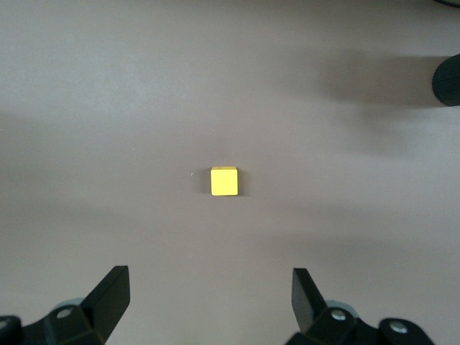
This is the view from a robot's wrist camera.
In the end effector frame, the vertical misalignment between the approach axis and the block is 1 mm up.
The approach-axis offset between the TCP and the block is 368 mm.
